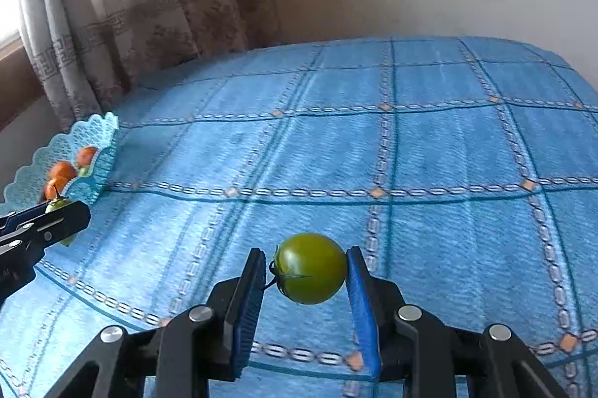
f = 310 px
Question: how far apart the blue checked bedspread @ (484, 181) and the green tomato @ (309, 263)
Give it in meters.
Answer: 0.177

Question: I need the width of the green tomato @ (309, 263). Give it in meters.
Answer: 0.028

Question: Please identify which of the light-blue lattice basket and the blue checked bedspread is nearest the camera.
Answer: blue checked bedspread

